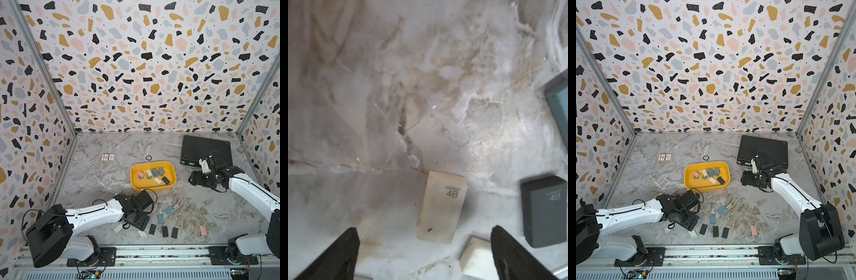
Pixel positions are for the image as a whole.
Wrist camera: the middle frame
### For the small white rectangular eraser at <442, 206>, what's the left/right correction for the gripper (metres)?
Right: 0.01 metres.

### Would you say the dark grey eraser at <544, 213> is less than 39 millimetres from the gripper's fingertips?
No.

